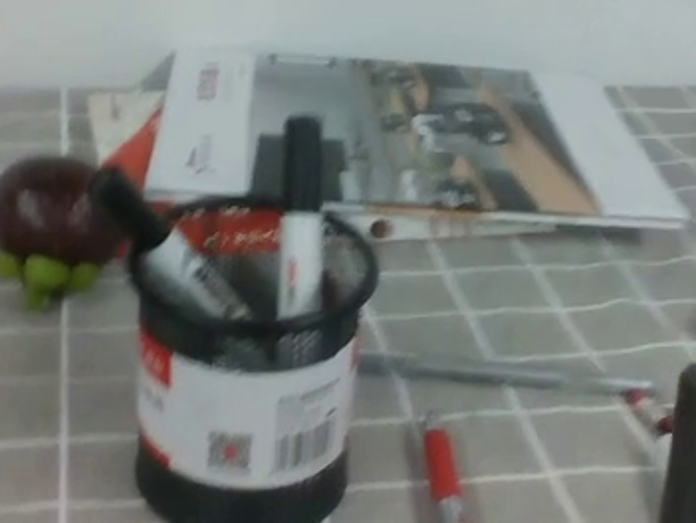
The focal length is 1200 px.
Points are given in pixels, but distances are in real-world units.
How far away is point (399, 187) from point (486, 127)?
0.327 ft

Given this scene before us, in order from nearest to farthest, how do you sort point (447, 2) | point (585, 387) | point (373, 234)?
point (585, 387), point (373, 234), point (447, 2)

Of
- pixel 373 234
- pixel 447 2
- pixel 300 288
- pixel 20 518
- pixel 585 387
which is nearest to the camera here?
pixel 300 288

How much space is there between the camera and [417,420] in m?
0.514

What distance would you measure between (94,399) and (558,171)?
0.300 meters

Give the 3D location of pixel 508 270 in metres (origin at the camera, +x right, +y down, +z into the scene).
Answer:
(0.082, 0.004, 0.621)

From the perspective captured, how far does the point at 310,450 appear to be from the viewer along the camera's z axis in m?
0.433

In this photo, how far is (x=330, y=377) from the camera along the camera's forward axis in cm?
42.1

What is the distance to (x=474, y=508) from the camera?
1.548ft

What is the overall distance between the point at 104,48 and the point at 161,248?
0.389 meters

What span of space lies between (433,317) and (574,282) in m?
0.085

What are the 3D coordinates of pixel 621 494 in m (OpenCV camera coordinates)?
(0.108, 0.092, 0.486)

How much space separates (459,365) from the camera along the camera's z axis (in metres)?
0.544

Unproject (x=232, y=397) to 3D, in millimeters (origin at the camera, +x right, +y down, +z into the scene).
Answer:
(-39, 46, 411)

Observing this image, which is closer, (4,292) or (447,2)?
(4,292)

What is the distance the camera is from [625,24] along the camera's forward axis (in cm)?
81.8

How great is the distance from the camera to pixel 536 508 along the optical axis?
18.68 inches

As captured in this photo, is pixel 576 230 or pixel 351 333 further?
pixel 576 230

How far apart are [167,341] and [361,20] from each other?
1.400 feet

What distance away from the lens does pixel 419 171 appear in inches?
26.03

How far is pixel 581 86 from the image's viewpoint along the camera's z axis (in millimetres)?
783

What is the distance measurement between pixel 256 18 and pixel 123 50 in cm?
8.9

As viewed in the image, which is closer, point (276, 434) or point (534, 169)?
point (276, 434)
